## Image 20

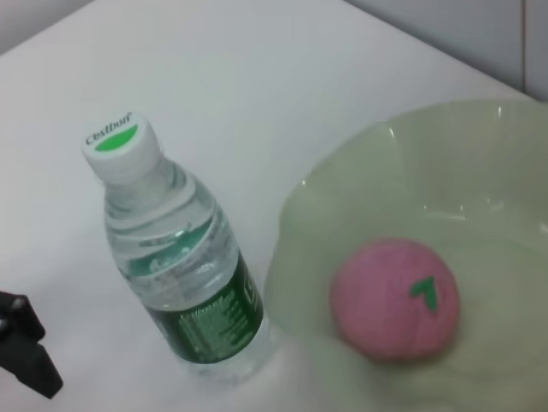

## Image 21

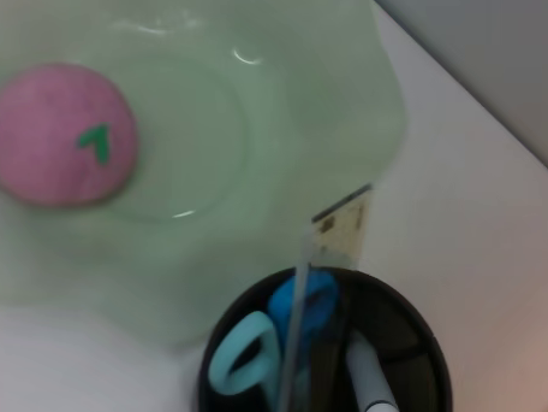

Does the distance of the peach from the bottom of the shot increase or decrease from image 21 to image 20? Decrease
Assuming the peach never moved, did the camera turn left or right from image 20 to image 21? Right
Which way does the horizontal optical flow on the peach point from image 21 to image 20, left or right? Right
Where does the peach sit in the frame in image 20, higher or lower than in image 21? Lower
